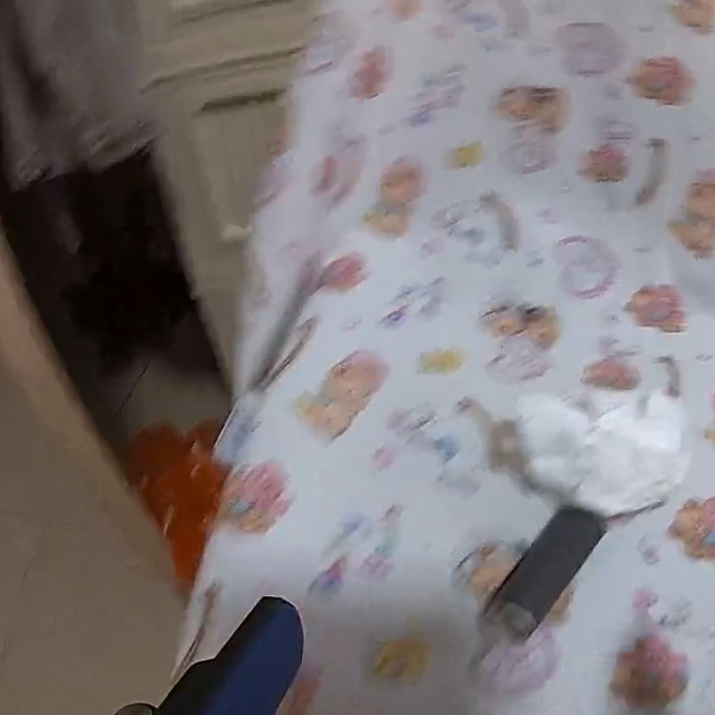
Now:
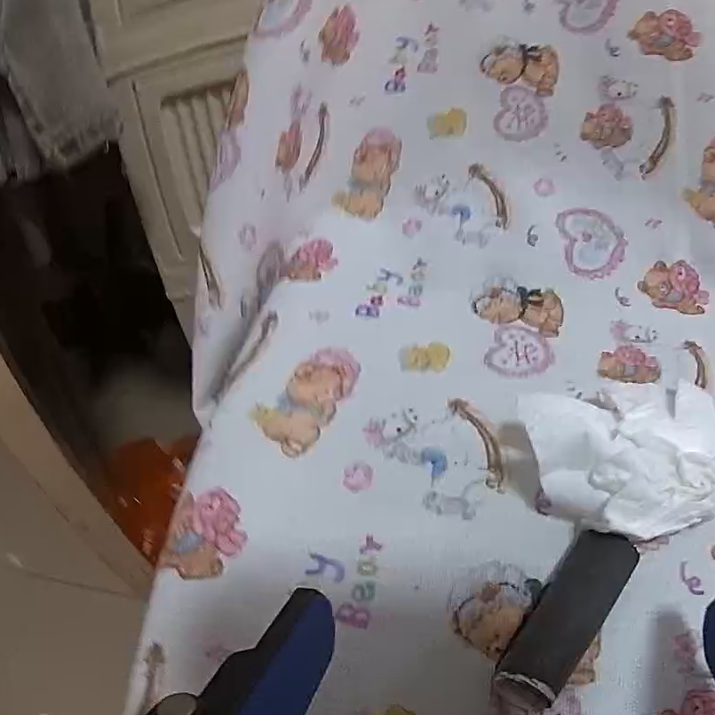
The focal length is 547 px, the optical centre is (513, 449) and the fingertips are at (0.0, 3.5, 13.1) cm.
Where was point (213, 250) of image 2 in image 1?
[262, 260]
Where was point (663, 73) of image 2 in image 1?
[656, 115]
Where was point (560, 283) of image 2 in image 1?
[558, 302]
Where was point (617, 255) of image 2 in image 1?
[608, 278]
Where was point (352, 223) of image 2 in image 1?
[379, 242]
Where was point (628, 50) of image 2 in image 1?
[627, 93]
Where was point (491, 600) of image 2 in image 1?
[487, 556]
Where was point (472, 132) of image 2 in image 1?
[485, 164]
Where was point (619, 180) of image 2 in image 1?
[613, 212]
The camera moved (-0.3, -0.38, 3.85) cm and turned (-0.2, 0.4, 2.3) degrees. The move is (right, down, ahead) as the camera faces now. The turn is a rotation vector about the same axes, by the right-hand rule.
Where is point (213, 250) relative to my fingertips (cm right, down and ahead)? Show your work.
In image 1: (262, 260)
Lens distortion: too large to triangulate
Estimated depth ≈ 18.5 cm
Right of the camera ≈ -12.1 cm
Down from the camera ≈ -8.0 cm
From the fingertips = (right, down, depth) - fingertips = (-12.1, -8.0, 18.5) - (0.0, 3.5, 13.1) = (-12.1, -11.5, 5.4) cm
Between the fingers? no
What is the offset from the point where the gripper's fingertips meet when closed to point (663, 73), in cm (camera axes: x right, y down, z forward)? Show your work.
In image 1: (656, 115)
Lens distortion: too large to triangulate
Estimated depth ≈ 20.5 cm
Right of the camera ≈ 7.0 cm
Down from the camera ≈ -17.6 cm
From the fingertips = (right, down, depth) - fingertips = (7.0, -17.6, 20.5) - (0.0, 3.5, 13.1) = (7.0, -21.1, 7.4) cm
Between the fingers? no
